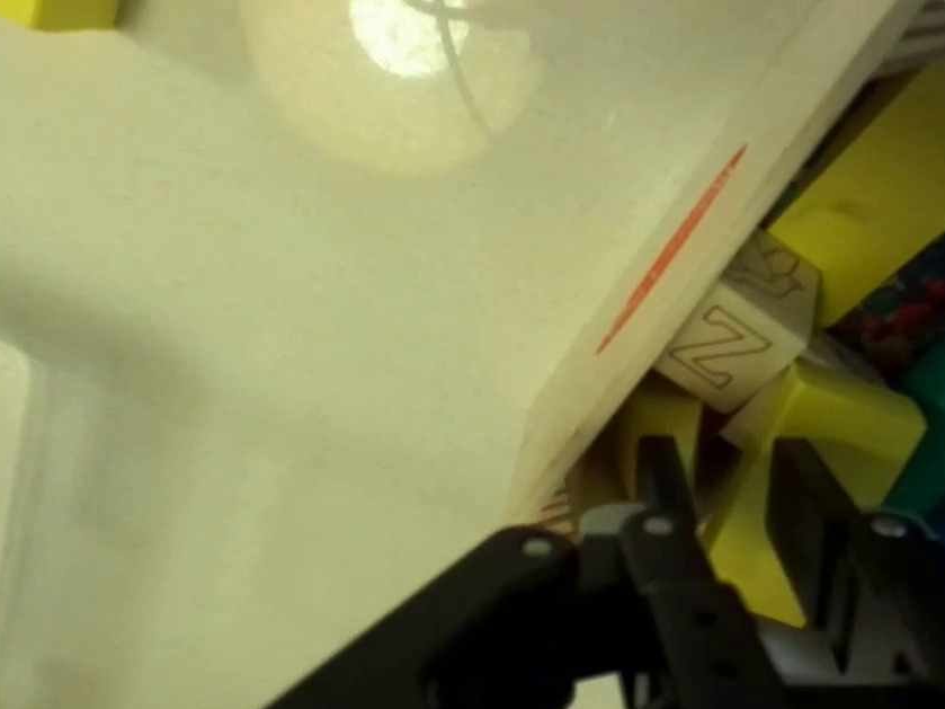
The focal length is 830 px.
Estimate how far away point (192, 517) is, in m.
0.253
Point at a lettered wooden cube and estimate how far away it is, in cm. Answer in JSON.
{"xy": [729, 343], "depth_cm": 18.2}
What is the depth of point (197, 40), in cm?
19.5
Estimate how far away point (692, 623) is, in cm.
9.6
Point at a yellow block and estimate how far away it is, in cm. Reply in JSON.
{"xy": [841, 410], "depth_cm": 17.6}
